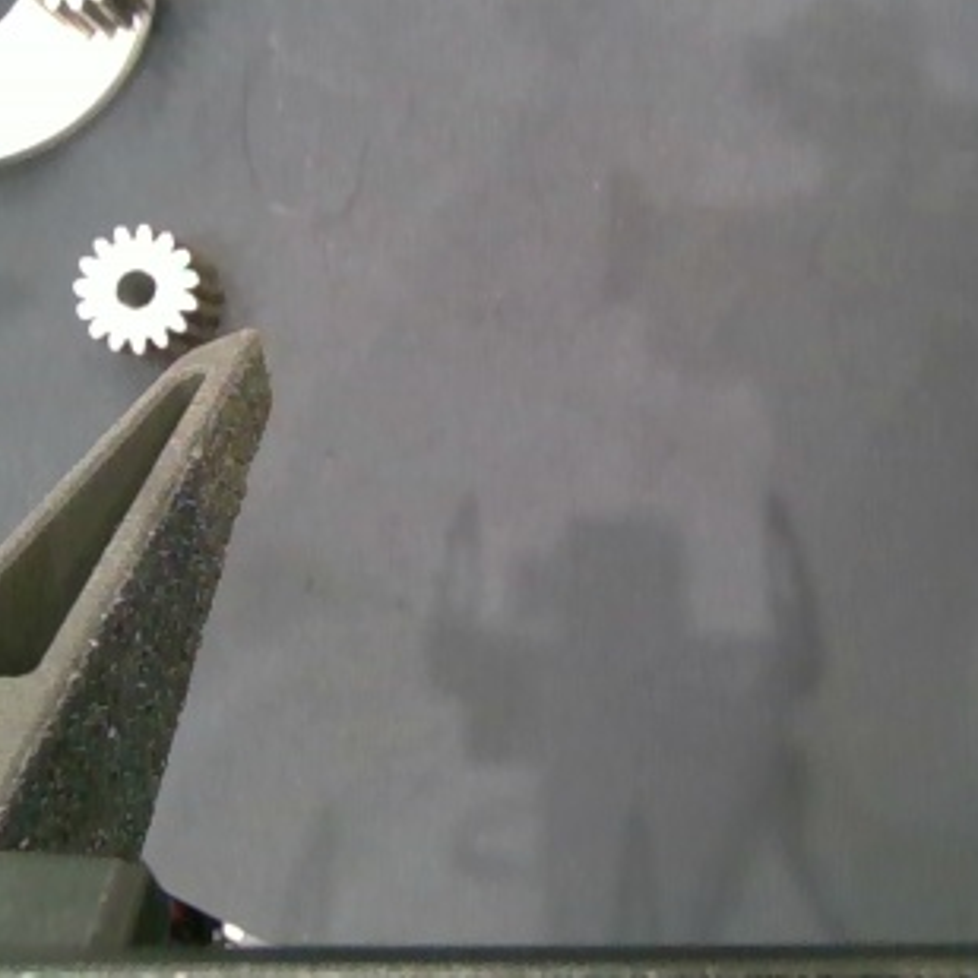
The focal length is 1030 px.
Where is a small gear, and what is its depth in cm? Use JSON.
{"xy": [150, 308], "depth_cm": 34.1}
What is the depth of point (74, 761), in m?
0.077
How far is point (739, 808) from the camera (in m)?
0.347
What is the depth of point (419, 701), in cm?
35.4
